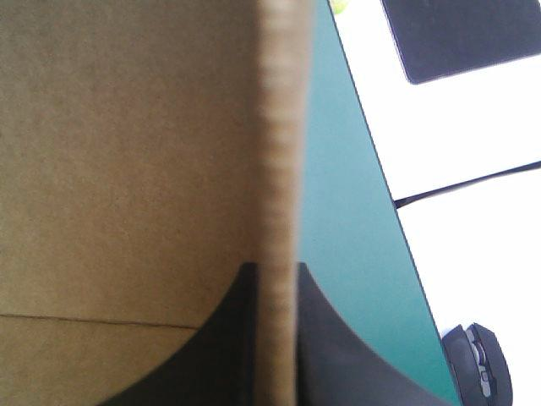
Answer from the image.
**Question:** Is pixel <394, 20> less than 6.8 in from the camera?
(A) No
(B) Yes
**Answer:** (A)

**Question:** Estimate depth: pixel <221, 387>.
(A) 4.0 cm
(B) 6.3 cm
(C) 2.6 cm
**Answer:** (B)

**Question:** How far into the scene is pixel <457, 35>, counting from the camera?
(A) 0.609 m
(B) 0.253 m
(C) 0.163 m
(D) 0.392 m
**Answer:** (D)

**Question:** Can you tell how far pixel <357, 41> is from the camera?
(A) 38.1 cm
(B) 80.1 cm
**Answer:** (A)

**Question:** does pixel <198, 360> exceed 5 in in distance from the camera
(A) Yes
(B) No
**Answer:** (B)

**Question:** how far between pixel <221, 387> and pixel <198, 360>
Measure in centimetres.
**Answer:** 1.0 cm

